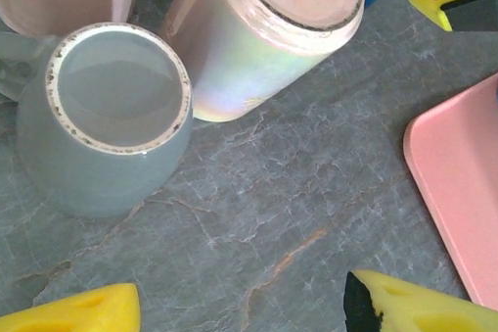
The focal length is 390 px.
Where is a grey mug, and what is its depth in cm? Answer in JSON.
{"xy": [114, 122], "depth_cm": 13.8}
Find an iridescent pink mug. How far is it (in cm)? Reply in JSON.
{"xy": [270, 22], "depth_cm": 16.0}
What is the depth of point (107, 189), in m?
0.16
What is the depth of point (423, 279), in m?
0.31
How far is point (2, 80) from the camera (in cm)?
20.7
